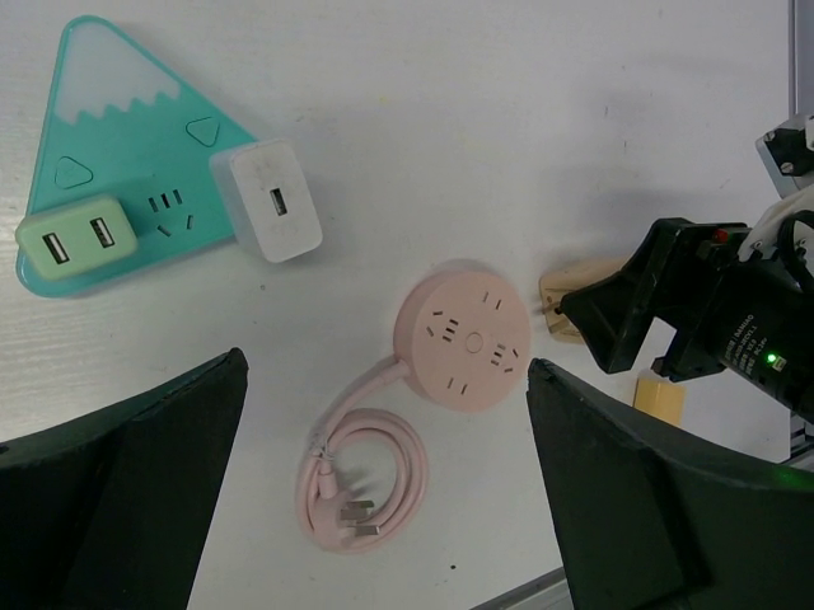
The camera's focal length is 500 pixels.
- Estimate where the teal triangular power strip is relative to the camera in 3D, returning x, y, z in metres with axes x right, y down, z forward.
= -0.135, -0.086, 0.244
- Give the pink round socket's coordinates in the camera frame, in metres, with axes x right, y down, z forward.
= 0.040, 0.020, 0.350
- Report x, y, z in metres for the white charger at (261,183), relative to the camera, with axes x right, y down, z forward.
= -0.066, -0.057, 0.228
